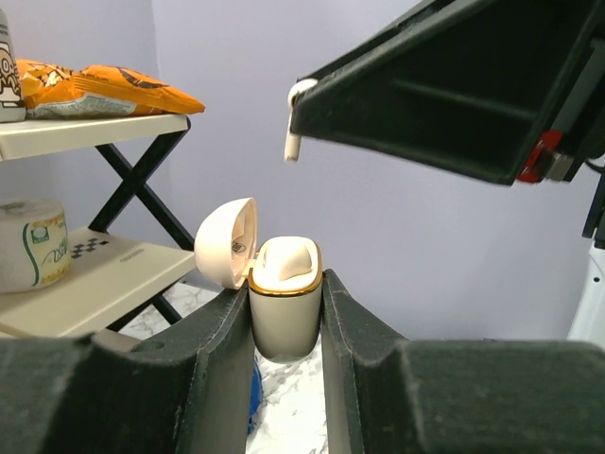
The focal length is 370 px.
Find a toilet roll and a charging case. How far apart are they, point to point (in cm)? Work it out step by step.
Toilet roll: at (34, 250), depth ≈ 44.6 cm
Charging case: at (282, 271), depth ≈ 10.8 cm
Difference across the image ≈ 32.3 cm
Depth difference = 44.6 − 10.8 = 33.8 cm
Total distance = √(difference across the image² + depth difference²) = √(32.3² + 33.8²) = 46.8 cm
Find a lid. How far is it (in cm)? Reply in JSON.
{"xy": [225, 238], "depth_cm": 10.3}
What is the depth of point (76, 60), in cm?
66.4
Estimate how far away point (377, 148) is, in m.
0.136
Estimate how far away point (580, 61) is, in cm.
11.2
